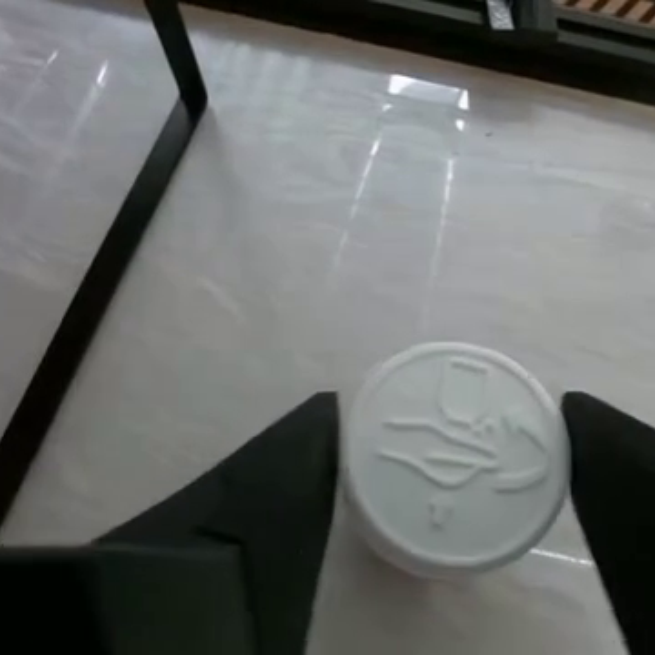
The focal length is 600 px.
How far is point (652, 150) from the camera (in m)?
0.219
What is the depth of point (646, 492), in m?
0.077
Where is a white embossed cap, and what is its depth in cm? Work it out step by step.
Location: (455, 455)
Edges: (454, 342), (454, 574)
Apparent size = 574 - 342 = 232 px
Actual size: about 3.7 cm
Distance from the camera = focal length * actual size / apparent size = 600 * 3.7 / 232 = 9.6 cm
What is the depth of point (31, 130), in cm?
21.4
